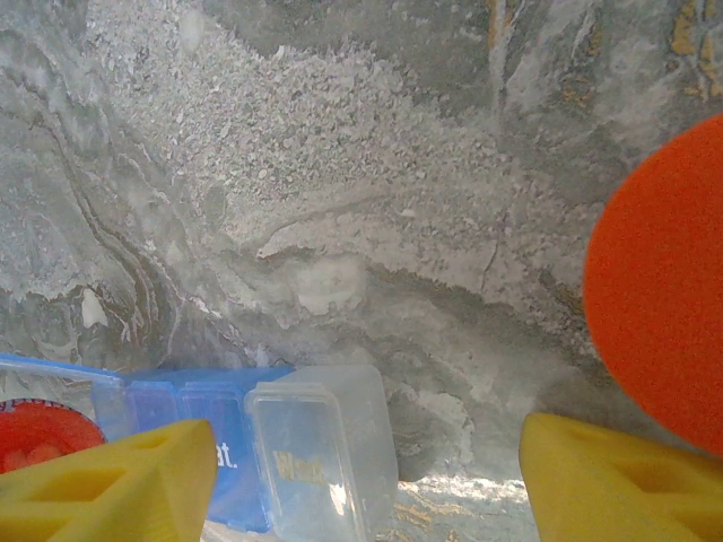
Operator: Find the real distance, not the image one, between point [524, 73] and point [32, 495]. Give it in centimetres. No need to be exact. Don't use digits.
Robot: Eleven centimetres.
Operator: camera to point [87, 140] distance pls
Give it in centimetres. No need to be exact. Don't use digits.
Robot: Eighteen centimetres.
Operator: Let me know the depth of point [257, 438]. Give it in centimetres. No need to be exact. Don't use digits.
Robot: Eleven centimetres.
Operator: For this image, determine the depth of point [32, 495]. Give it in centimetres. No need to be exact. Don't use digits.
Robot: Six centimetres.
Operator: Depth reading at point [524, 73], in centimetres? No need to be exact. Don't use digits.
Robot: Nine centimetres.
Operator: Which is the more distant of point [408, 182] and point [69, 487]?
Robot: Point [408, 182].
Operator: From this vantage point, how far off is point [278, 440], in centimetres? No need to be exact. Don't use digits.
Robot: Ten centimetres.
